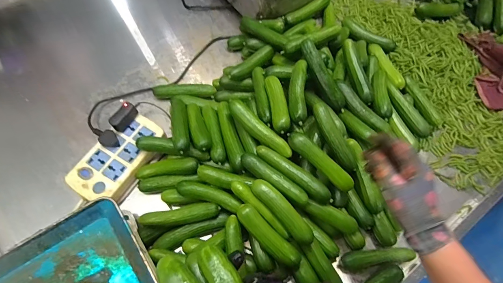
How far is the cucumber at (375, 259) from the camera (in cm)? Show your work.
Endpoints: (338, 266), (412, 250)
Real size ≈ 12.9 cm
Size in the image = √((412 - 338)² + (266 - 250)²) = 76 px
Focal length ≈ 290 px
Depth = focal length · real size / size in the image = 290 · 12.9 / 76 = 49.2 cm
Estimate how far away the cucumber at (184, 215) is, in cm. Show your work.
Endpoints: (139, 224), (220, 208)
Real size ≈ 14.0 cm
Size in the image = √((220 - 139)² + (224 - 208)²) = 83 px
Depth = focal length · real size / size in the image = 290 · 14.0 / 83 = 48.9 cm
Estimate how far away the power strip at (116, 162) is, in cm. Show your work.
Endpoints: (153, 121), (82, 198)
Real size ≈ 20.2 cm
Size in the image = √((153 - 82)² + (198 - 121)²) = 105 px
Depth = focal length · real size / size in the image = 290 · 20.2 / 105 = 55.8 cm
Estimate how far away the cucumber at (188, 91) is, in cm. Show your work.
Endpoints: (152, 92), (216, 90)
Real size ≈ 13.9 cm
Size in the image = √((216 - 152)² + (92 - 90)²) = 64 px
Depth = focal length · real size / size in the image = 290 · 13.9 / 64 = 63.0 cm
